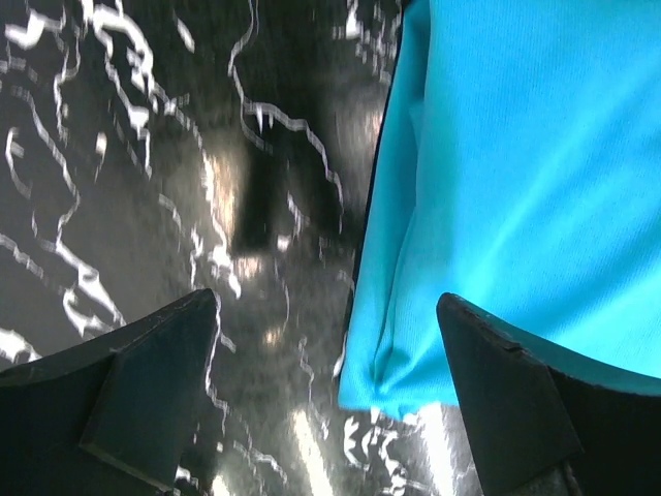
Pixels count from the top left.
<question>Figure out whether the spot at pixel (371,223) or the spot at pixel (130,330) is nearer the camera.</question>
<answer>the spot at pixel (130,330)</answer>
<question>which one is more distant the spot at pixel (182,196) or the spot at pixel (466,58)</question>
<answer>the spot at pixel (182,196)</answer>
<question>The spot at pixel (240,383) from the spot at pixel (466,58), distance? No need to be exact.</question>
<answer>roughly 19 cm</answer>
<question>What's the depth to the spot at pixel (240,383)? No need to be exact.</question>
<answer>roughly 22 cm</answer>
<question>I'd like the distance from the camera to the spot at pixel (369,328). No need to be exact.</question>
<answer>roughly 19 cm</answer>
<question>How far is the spot at pixel (130,330) located from the spot at pixel (371,223)? No need to be exact.</question>
<answer>roughly 11 cm</answer>
